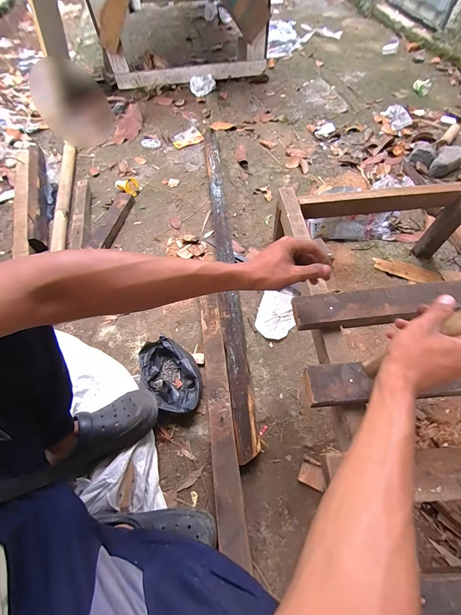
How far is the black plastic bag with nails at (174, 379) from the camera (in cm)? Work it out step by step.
Edge pixels: (164, 335), (164, 412)
Real size ≈ 20.8 cm
Apparent size = 412 - 335 = 77 px
Focal length ≈ 260 px
Depth = focal length × real size / apparent size = 260 × 20.8 / 77 = 70.2 cm
